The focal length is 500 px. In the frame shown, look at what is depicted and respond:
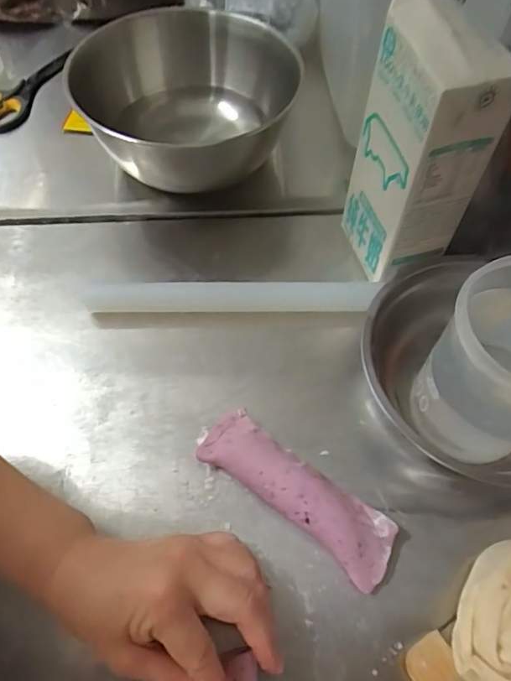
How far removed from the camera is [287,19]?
569mm

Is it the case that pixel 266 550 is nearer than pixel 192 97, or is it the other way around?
pixel 266 550

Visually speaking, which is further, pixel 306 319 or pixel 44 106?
pixel 44 106

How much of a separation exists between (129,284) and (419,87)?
26.9 centimetres

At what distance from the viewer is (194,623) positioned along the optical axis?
265mm

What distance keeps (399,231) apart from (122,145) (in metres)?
0.25

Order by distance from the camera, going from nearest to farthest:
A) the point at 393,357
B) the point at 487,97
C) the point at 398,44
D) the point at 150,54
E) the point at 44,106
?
the point at 487,97 < the point at 398,44 < the point at 393,357 < the point at 150,54 < the point at 44,106

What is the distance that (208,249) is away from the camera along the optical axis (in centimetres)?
49.0

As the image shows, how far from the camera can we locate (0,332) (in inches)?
17.31

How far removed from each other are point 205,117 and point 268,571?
0.46 m

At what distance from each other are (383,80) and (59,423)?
352mm

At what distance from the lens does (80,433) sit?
0.39 meters

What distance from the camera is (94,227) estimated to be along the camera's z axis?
510 mm

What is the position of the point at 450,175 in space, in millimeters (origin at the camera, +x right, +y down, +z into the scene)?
(136, -115, 351)

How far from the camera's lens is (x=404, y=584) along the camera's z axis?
1.107ft

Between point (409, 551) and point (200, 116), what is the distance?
18.73 inches

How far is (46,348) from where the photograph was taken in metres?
0.43

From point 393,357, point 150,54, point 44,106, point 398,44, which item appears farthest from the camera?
point 44,106

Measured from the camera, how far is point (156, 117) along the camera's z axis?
1.773 ft

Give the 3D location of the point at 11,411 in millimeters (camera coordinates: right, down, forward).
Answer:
(-196, 57, 399)

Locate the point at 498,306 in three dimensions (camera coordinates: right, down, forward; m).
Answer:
(0.159, -0.022, 0.324)

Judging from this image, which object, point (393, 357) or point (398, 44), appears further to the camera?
point (393, 357)

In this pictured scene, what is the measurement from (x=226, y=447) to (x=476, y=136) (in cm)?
27.0
